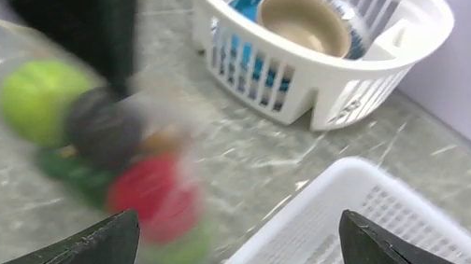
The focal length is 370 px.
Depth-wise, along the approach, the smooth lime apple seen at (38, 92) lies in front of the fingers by 0.154 metres.
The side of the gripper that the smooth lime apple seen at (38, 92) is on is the left.
